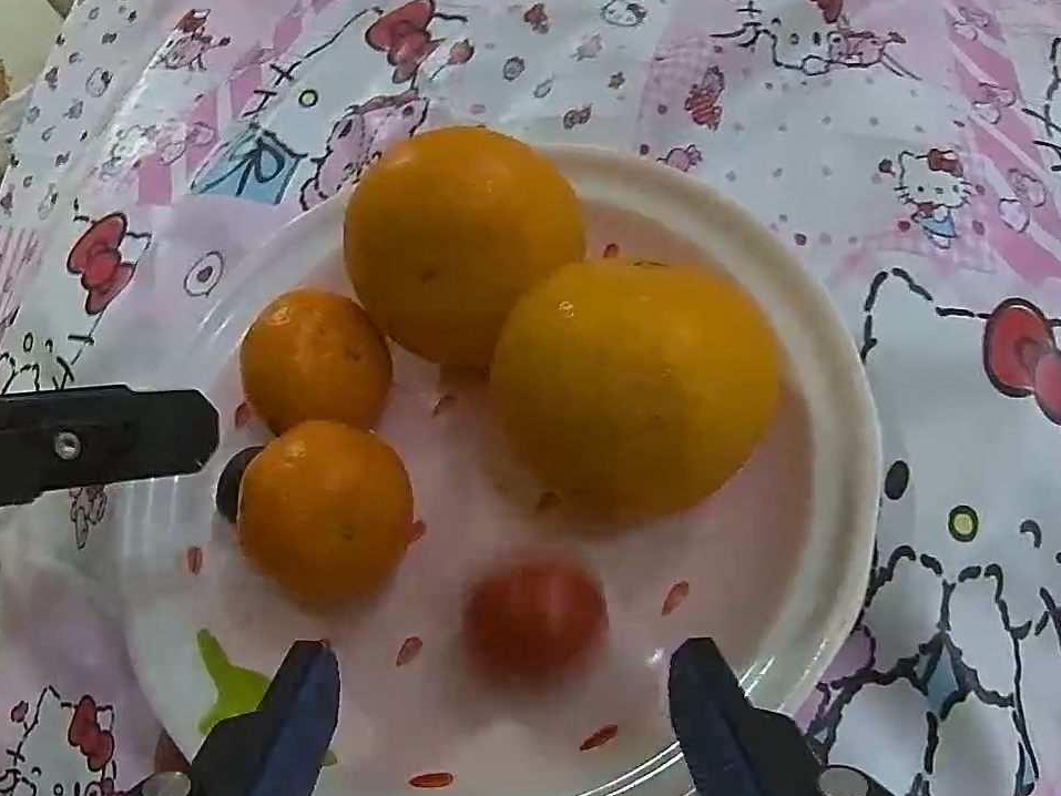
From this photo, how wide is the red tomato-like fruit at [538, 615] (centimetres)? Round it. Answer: The physical width of the red tomato-like fruit at [538, 615] comes out to 3cm.
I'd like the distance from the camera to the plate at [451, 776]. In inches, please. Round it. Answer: The plate at [451, 776] sits 6in from the camera.
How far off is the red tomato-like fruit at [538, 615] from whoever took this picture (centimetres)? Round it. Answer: The camera is separated from the red tomato-like fruit at [538, 615] by 14cm.
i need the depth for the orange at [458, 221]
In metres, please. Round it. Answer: The orange at [458, 221] appears at a camera distance of 0.15m.
